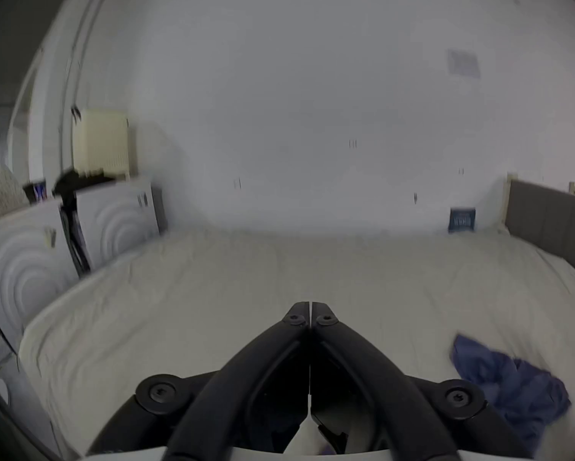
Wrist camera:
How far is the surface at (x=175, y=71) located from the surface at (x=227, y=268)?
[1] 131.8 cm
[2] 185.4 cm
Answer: 1
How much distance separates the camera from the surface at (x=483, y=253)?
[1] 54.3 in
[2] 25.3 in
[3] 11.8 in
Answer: 2
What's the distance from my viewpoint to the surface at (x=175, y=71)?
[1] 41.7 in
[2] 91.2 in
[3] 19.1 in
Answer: 1
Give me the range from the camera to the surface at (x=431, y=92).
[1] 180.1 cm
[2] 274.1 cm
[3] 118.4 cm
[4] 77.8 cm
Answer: 4
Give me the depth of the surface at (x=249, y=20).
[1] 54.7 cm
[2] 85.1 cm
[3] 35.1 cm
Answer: 2
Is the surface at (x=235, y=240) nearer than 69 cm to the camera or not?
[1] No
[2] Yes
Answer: 1
